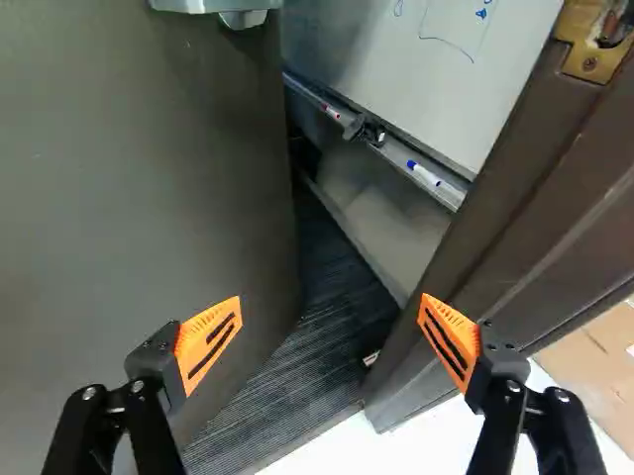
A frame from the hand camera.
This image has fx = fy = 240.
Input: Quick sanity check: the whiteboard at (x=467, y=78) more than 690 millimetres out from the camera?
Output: no
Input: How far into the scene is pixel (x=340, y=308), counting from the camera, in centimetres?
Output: ~109.1 centimetres
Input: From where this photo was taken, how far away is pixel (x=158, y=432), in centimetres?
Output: ~8.4 centimetres
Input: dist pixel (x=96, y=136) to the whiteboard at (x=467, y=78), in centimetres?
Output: ~63.1 centimetres
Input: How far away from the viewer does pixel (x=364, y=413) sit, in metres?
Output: ~0.817 metres
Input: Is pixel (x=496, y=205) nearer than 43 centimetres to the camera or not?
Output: yes
